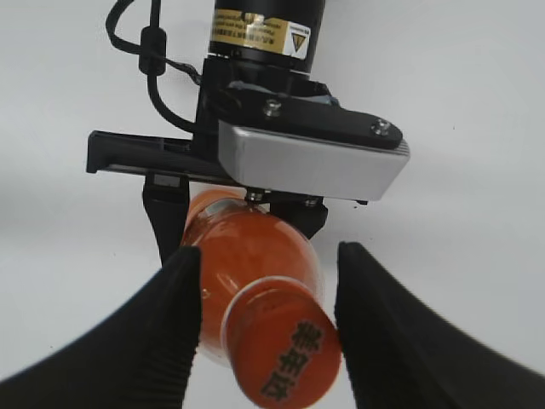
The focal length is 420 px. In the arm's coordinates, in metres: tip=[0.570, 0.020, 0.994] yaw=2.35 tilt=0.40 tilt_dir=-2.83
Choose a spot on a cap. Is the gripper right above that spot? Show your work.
Cap: at (294, 361)
Where the gripper would land: (270, 277)
Gap right in the picture ≈ 0.003 m
Gap up in the picture ≈ -0.017 m
Picture right, in the arm's axes = (cos(yaw), sin(yaw)) = (cos(2.35), sin(2.35)) = (-0.703, 0.711)
Picture up, in the arm's axes = (-sin(yaw), cos(yaw)) = (-0.711, -0.703)
Move = gap right * picture right + gap up * picture up = 0.003 * (-0.703, 0.711) + (-0.017) * (-0.711, -0.703) = (0.010, 0.014) m
Goal = tip + move = (0.570, 0.020) + (0.010, 0.014) = (0.580, 0.034) m
Length of the move = sqrt(0.010^2 + 0.014^2) = 0.017 m
Lined up (within 0.02 m)? 0.017 < 0.02, so yes
